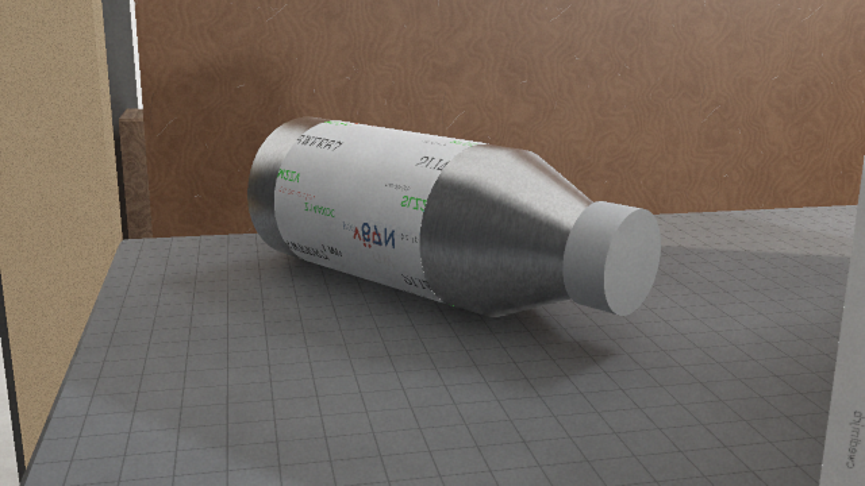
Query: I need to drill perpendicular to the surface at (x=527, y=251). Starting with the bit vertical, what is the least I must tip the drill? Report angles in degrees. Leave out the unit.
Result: 84
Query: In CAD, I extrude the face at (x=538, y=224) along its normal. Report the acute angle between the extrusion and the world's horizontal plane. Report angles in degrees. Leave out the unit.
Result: 30
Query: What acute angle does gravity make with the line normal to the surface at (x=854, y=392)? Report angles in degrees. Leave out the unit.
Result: 90
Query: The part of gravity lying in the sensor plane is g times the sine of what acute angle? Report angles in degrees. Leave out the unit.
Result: 74
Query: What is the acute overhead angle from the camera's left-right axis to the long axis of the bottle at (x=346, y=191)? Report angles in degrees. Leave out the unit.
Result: 42
